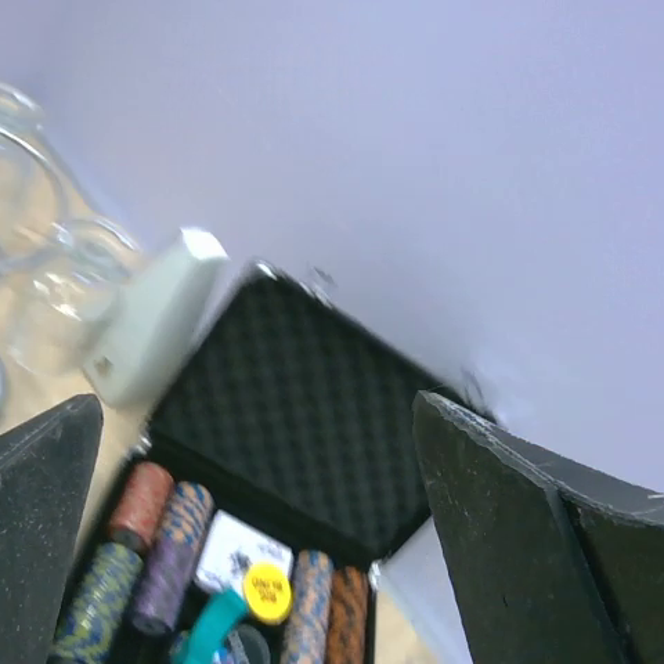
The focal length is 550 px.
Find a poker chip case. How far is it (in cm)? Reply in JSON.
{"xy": [284, 414], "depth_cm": 52.5}
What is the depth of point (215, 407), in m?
0.52
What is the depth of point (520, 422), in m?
0.53
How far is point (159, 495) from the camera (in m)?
0.49
